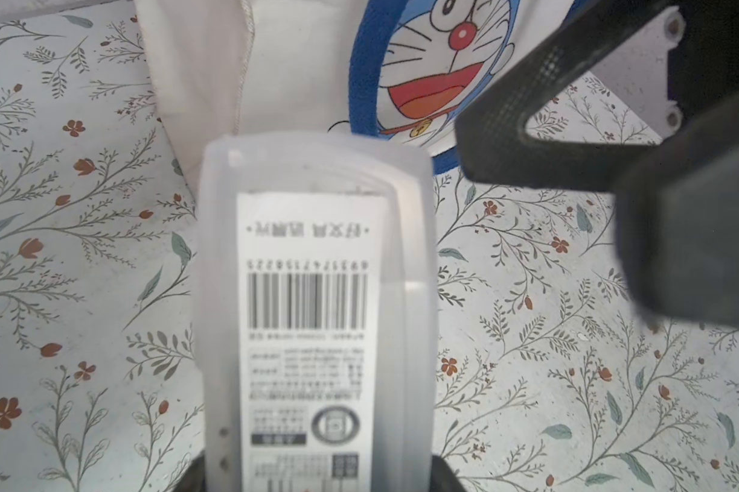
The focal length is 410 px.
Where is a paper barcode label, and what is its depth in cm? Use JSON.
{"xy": [309, 236], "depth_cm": 7.5}
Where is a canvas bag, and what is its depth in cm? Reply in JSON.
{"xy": [337, 12], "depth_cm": 18.2}
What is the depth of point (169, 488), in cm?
24.3
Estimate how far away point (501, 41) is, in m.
0.27
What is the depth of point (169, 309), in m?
0.29
